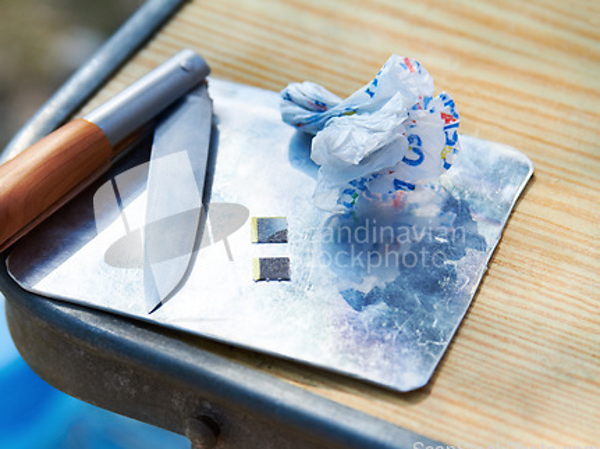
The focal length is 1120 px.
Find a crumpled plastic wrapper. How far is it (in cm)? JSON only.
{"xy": [375, 134], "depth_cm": 34.8}
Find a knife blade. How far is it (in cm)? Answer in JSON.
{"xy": [174, 195], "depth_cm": 36.9}
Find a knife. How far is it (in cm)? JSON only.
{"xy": [52, 170], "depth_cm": 36.1}
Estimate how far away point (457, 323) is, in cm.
34.2
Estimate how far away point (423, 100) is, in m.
0.36
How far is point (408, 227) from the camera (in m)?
0.37
